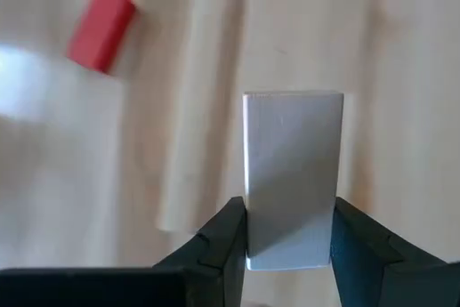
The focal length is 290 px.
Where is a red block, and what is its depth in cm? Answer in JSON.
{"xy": [108, 18], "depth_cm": 21.9}
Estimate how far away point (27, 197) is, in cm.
23.0
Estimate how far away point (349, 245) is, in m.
0.080
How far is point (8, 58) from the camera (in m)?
0.245
